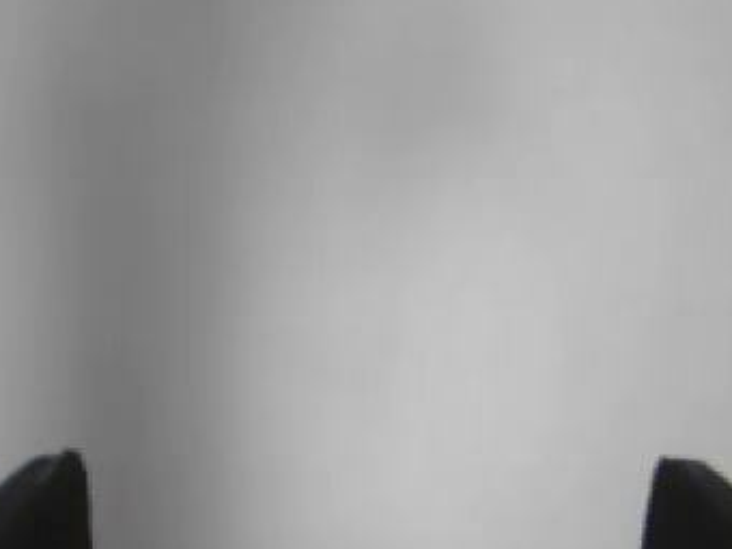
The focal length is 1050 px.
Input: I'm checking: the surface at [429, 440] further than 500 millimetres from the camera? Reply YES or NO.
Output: NO.
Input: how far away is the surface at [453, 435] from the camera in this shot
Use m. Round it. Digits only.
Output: 0.28
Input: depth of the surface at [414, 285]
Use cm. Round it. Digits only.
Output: 27
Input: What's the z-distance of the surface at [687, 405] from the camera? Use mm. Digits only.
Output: 275
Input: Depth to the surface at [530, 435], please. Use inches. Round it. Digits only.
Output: 11
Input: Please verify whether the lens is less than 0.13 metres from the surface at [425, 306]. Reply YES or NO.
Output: NO.
